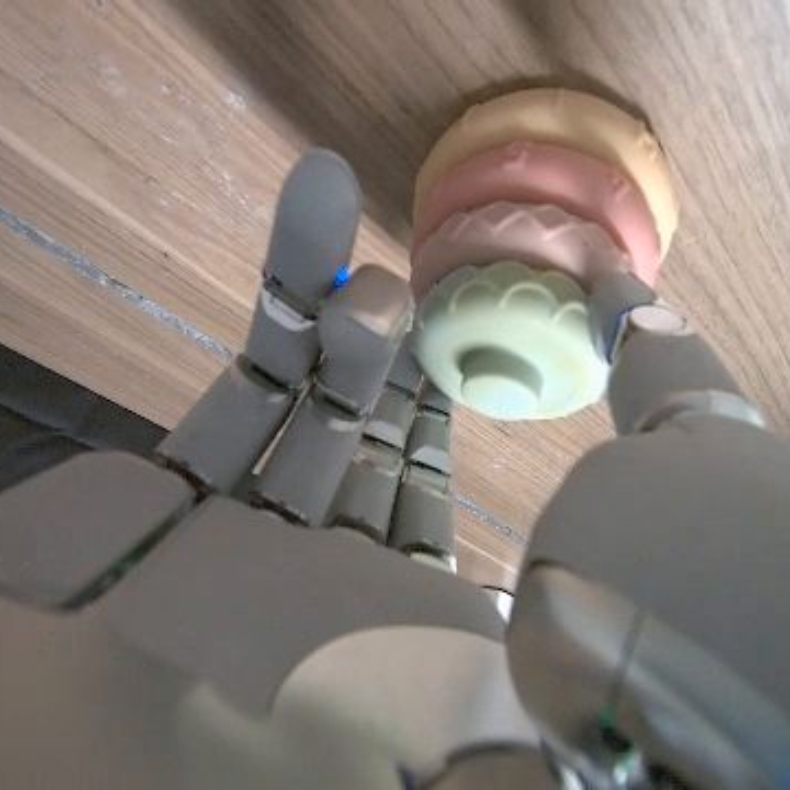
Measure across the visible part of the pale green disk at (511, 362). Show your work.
True size ≈ 4.3 cm
Endpoints: (511, 262), (511, 420)
Size in the image = 420 - 262 = 158 px
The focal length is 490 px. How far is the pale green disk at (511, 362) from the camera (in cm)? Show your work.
Distance from the camera = focal length * true size / size in the image = 490 * 4.3 / 158 = 13.3 cm
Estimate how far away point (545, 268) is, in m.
0.13
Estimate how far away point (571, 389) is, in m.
0.14
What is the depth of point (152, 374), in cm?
43.5
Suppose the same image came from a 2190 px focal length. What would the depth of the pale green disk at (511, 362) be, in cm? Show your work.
Distance from the camera = focal length * true size / size in the image = 2190 * 4.3 / 158 = 59.6 cm
